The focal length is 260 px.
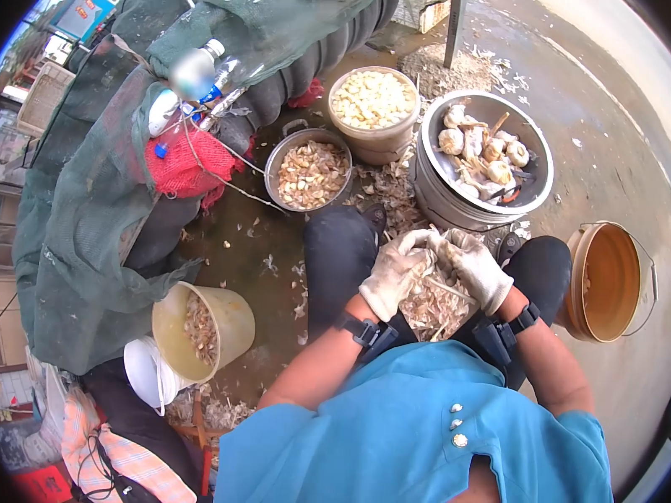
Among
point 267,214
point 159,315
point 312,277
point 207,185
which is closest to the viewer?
point 312,277

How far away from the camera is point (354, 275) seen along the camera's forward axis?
37.2 centimetres

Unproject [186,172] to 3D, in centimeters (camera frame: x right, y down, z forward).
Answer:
(-27.6, -14.8, 40.4)

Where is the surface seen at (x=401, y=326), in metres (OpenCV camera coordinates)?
(0.117, 0.131, 0.430)

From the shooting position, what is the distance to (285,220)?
3.042 feet

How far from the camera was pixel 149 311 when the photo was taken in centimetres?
67.1

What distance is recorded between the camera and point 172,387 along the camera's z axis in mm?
669

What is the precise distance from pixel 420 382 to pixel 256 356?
778 millimetres

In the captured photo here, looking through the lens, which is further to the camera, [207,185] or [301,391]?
[207,185]

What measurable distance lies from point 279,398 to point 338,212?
0.29m

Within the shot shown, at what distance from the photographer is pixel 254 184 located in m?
0.97

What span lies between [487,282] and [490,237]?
58.7 cm

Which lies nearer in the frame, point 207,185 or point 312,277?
point 312,277

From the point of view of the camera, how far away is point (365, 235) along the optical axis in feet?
1.36

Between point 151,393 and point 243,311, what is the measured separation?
0.55 m

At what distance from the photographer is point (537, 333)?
0.802ft

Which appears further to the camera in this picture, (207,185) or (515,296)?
(207,185)

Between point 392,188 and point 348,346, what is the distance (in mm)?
629

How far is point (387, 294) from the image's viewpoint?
1.085 feet

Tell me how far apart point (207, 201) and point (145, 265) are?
40.7 cm

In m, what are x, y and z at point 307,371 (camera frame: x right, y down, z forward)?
(-0.037, 0.159, 0.315)

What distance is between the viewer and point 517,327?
0.867 feet

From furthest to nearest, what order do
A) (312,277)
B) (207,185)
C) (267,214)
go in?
(267,214), (207,185), (312,277)
